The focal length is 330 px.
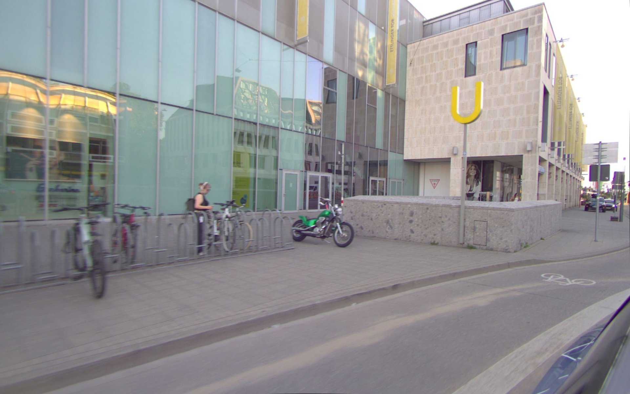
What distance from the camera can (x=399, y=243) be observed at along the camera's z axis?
9.26 metres

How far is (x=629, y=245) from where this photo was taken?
10.8 metres

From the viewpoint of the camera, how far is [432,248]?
8314mm

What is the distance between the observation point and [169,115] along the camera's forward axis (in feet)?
44.2

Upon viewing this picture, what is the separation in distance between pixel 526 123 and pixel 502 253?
62.9ft

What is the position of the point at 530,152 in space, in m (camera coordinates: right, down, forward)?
(15.04, -2.71, 22.33)

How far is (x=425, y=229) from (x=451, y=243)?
800mm

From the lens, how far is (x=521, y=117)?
2268 cm

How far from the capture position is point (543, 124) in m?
22.6

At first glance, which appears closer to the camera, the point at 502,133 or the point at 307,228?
the point at 307,228

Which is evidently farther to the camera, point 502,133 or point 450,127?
point 450,127

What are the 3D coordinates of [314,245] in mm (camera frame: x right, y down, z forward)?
(101, 1348, 8786)

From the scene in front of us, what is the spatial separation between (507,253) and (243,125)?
45.8m

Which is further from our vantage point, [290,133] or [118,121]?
[290,133]

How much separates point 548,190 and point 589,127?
3174 centimetres

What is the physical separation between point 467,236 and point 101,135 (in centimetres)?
1269

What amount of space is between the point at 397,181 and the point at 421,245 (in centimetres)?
1969

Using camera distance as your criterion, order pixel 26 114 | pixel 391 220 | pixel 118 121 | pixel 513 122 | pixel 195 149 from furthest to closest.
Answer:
pixel 26 114
pixel 513 122
pixel 195 149
pixel 118 121
pixel 391 220

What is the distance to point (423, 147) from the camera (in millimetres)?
27448

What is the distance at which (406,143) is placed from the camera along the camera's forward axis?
28.5 m

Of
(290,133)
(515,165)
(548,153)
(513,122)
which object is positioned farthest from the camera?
(515,165)

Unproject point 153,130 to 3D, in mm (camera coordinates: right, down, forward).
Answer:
(-6269, -2422, 12986)

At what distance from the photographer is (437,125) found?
26.7m
